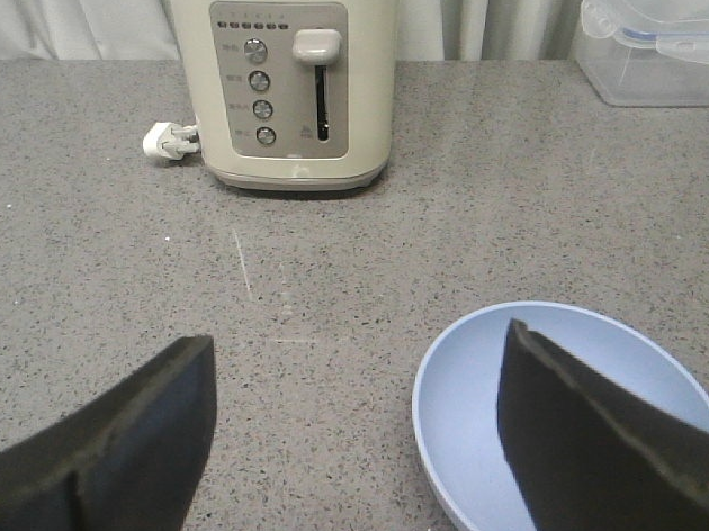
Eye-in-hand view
the spot at pixel (627, 387) distance from viewpoint - 0.28 meters
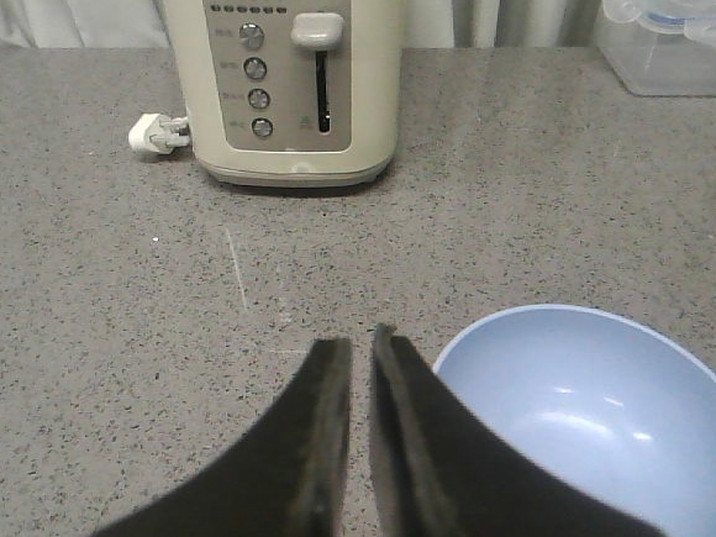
the spot at pixel (72, 98) distance from viewpoint - 0.54 meters
